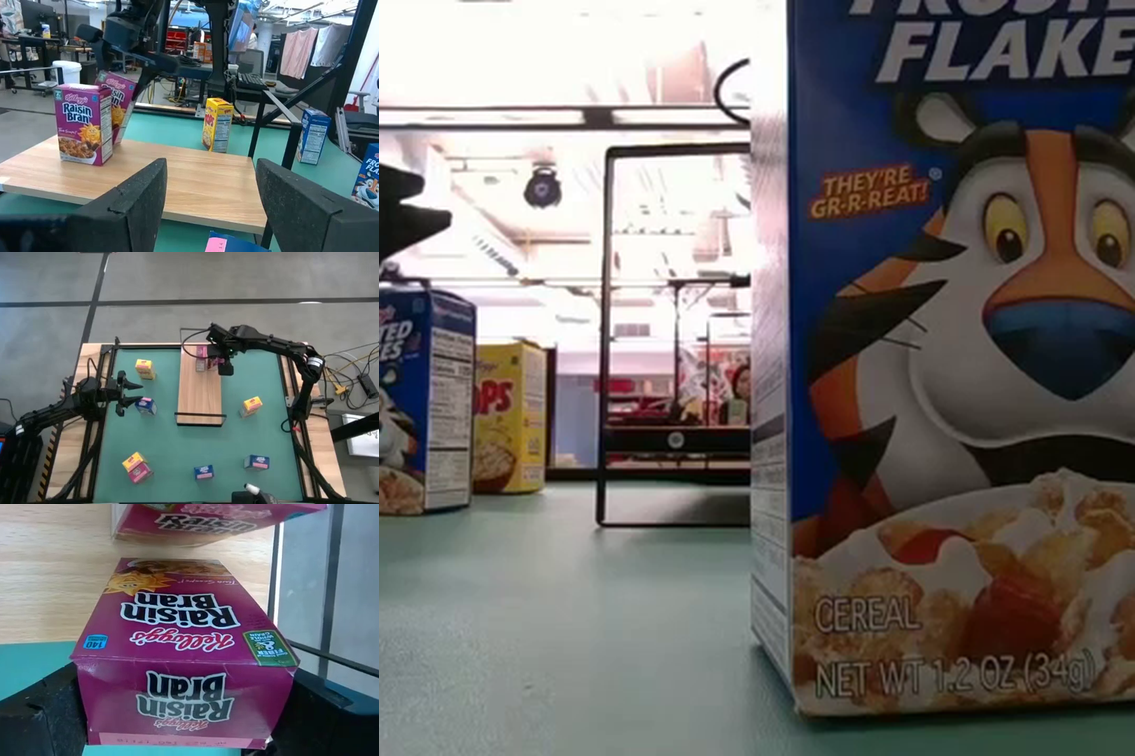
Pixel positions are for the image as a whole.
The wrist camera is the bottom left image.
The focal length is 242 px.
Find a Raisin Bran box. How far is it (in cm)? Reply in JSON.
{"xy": [186, 674], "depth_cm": 7.2}
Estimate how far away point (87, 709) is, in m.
0.081
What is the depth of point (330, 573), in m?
1.390
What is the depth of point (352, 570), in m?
1.411
